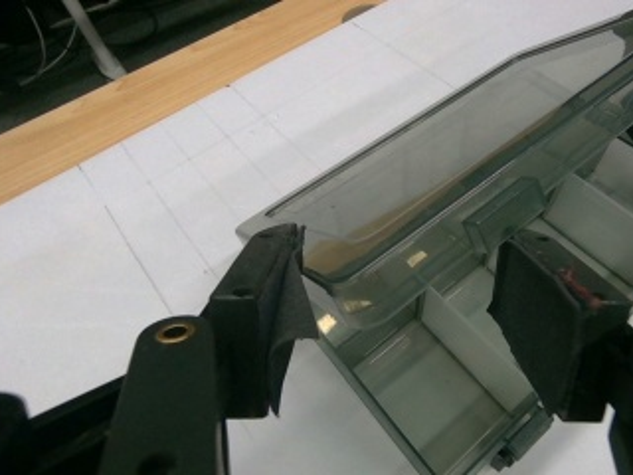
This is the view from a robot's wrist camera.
**What's the depth of the spot at (521, 303) in this frame, in cm?**
8.7

**What's the depth of the spot at (446, 327) in this frame, in cm?**
19.1

**What's the depth of the spot at (159, 92) in this frame, in cm?**
37.5

**What's the depth of the spot at (368, 452) in this frame, in cm?**
18.8

**What's the depth of the spot at (30, 66) in this frame, in cm?**
150.4

**What's the depth of the spot at (242, 125) in this frame, in cm?**
31.3

**Checking: how far is the spot at (36, 125) from my camera right now, in cm?**
37.1

**Distance, the spot at (242, 125) to the spot at (36, 125), in cm?**
18.4

